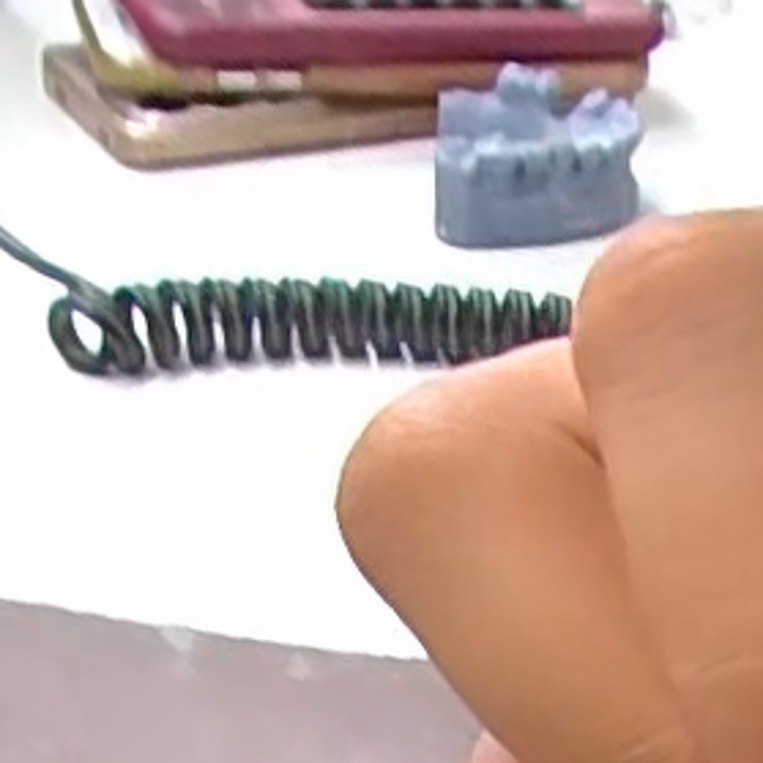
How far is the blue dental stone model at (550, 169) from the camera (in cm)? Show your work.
Edge pixels: (434, 143), (639, 142)
Real size ~ 5.4 cm
Size in the image = sqrt((639 - 434)**2 + (143 - 142)**2) = 205 px
Focal length ~ 1670 px
Depth = focal length * real size / size in the image = 1670 * 5.4 / 205 = 44.0 cm
